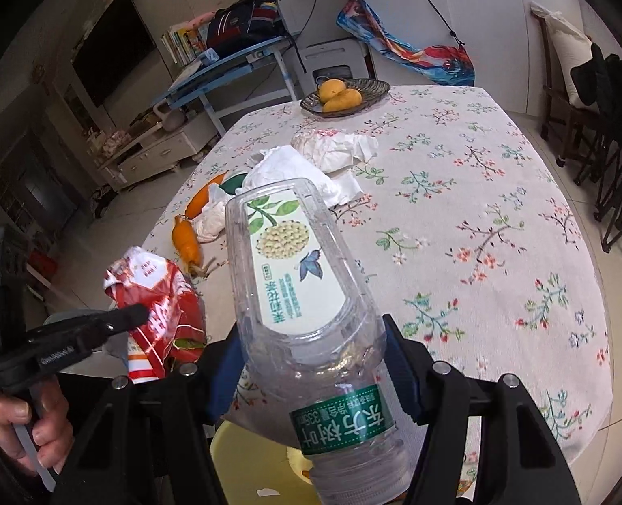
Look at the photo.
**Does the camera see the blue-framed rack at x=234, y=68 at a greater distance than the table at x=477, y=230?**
Yes.

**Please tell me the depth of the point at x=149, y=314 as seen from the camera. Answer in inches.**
That's 5.7in.

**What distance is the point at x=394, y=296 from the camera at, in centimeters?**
Roughly 14.8cm from the viewpoint.

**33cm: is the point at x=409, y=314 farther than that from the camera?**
No.

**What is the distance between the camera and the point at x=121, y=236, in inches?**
That's 57.5in.

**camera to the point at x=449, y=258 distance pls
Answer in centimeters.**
14.9cm or so.

